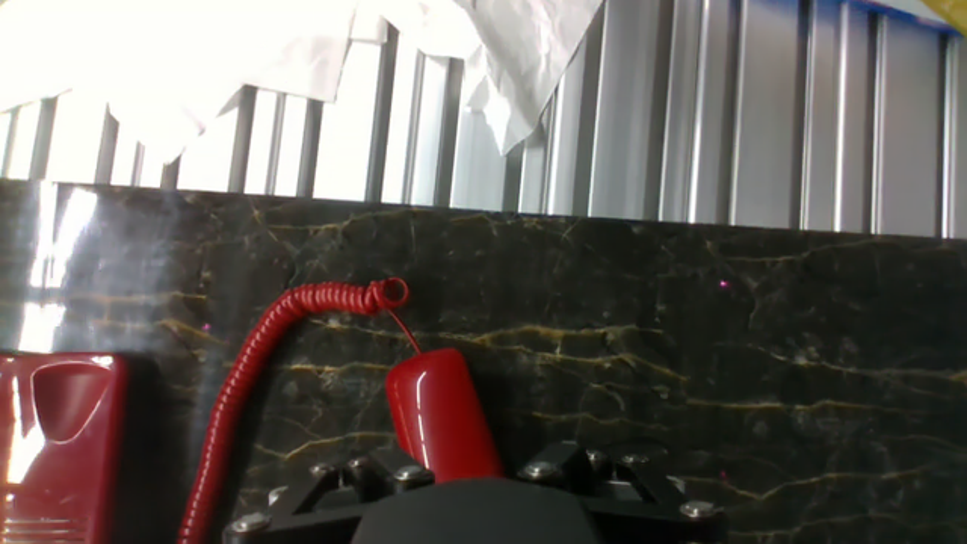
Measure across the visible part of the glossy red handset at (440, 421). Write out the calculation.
Physical span ≈ 4.5 cm
Edge pixels: (398, 436), (481, 408)
Span in pixels = √((481 - 398)² + (436 - 408)²) = 88 px
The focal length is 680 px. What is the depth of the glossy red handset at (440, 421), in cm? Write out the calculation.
Depth = focal length × physical span / span in pixels = 680 × 4.5 / 88 = 34.8 cm
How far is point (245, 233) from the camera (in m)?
0.391
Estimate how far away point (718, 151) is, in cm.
38.6
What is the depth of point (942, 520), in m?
0.358
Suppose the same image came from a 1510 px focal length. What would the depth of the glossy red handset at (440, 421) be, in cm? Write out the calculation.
Depth = focal length × physical span / span in pixels = 1510 × 4.5 / 88 = 77.2 cm
